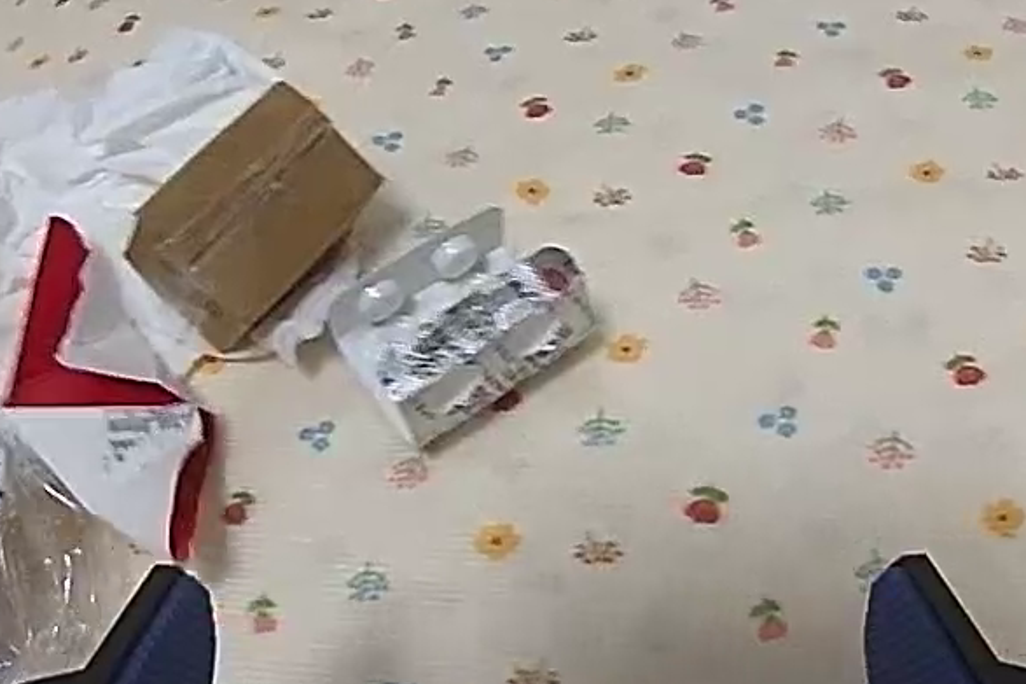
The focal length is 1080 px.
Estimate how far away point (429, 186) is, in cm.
25.3
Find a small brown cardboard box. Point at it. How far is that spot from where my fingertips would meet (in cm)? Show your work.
Where the fingertips would meet: at (540, 581), depth ≈ 12.9 cm
Small brown cardboard box: at (247, 219), depth ≈ 20.8 cm
Forward = object depth - fingertip depth = 20.8 - 12.9 = 7.9 cm
Right of the fingertips ≈ -5.8 cm
Down from the fingertips ≈ -5.0 cm
Straight-line distance = √(forward² + right² + down²) = √(7.9² + (-5.8)² + (-5.0)²) = 11.0 cm
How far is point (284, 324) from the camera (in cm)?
21.3
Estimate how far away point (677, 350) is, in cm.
20.9
